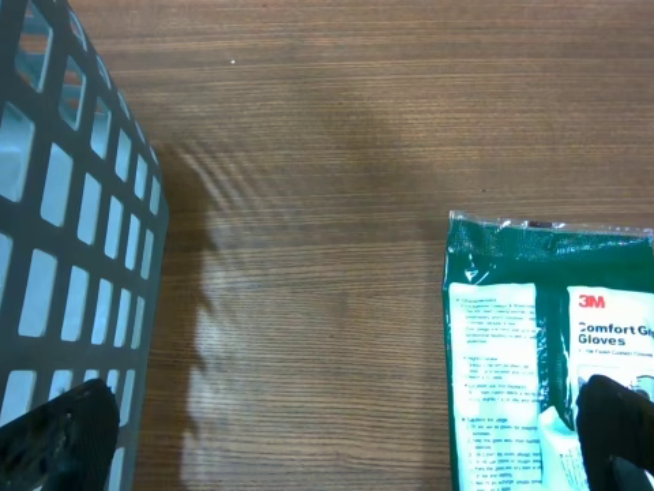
Input: What is the projected distance from the fingertips to the packet seen at x=555, y=306 along the approach direction in inches?
Output: 6.0
Input: Which horizontal and vertical shift centers the end effector on the dark grid-walled basket seen at x=40, y=210 in inches? Count left and down as positive.
Output: (+3.9, -0.8)
Input: Exercise: find the lateral displacement from the fingertips to the packet seen at x=555, y=306. Answer in inches. Count left as positive.
Output: -4.9
Input: How far must the end effector move forward until its tips are level with the dark grid-walled basket seen at x=40, y=210 in inches?
Output: 2.5
